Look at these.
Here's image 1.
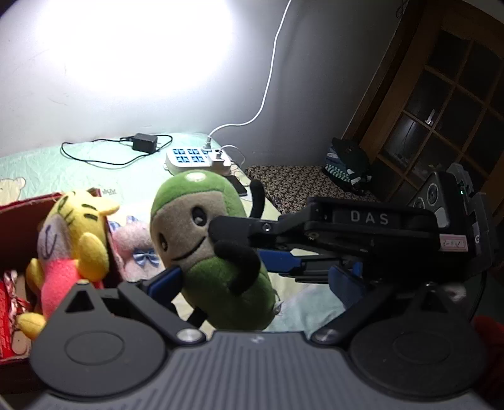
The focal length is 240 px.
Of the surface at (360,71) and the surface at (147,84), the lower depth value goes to the surface at (147,84).
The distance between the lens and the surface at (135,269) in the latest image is 283 mm.
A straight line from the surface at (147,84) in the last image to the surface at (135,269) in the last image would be 520 mm long.
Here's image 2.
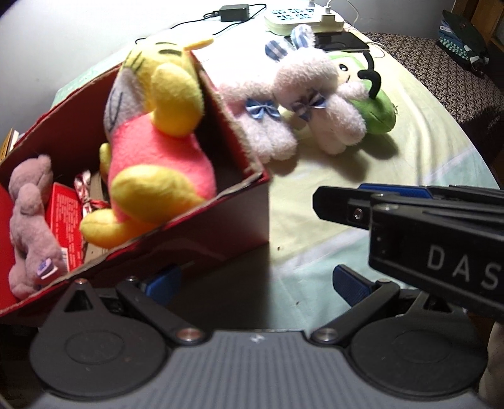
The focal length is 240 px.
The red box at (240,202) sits 121 mm from the camera.
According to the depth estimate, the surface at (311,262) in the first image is 192 mm from the camera.
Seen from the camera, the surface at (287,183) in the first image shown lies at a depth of 981 mm.
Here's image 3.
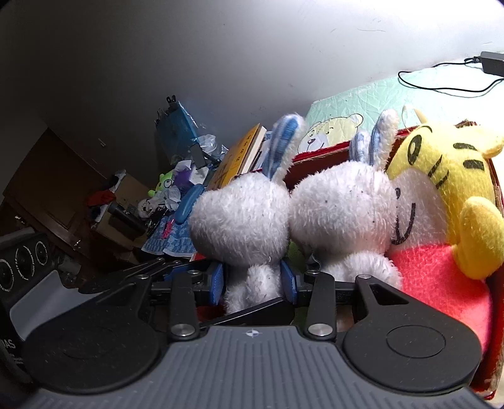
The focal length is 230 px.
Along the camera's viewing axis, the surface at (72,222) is 1878 mm out.
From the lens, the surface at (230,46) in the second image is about 370 mm away.
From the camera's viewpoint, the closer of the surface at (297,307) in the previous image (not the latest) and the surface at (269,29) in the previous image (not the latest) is the surface at (297,307) in the previous image (not the latest).
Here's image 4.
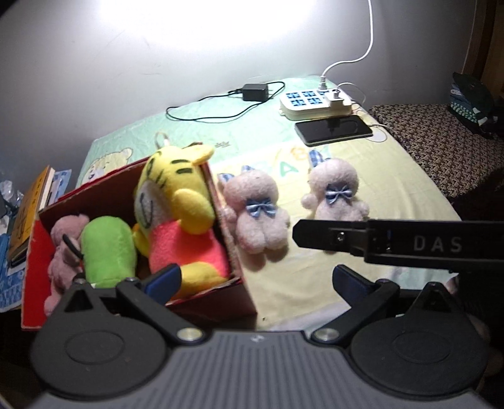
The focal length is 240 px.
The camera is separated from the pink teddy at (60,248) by 224 mm.
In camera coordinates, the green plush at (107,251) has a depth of 220 mm.
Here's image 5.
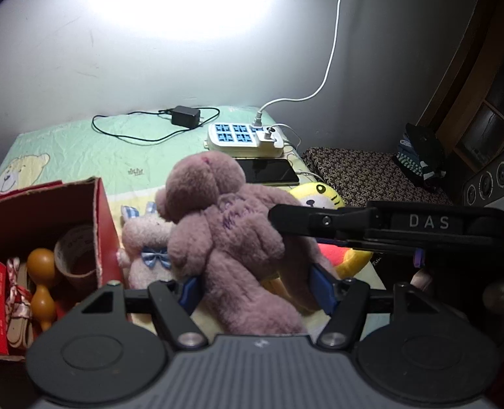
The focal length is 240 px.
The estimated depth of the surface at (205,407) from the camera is 35 mm.
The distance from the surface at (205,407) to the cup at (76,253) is 346 mm.
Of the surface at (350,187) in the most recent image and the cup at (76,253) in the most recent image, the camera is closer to the cup at (76,253) in the most recent image.
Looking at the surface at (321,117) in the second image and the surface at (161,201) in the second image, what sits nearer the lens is the surface at (161,201) in the second image.
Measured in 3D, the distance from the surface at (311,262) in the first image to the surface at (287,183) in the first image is 807 mm.
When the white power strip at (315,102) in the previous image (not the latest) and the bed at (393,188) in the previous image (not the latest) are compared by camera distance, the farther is the white power strip.
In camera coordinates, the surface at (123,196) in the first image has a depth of 431 mm.
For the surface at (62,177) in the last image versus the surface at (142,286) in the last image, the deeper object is the surface at (62,177) in the last image.
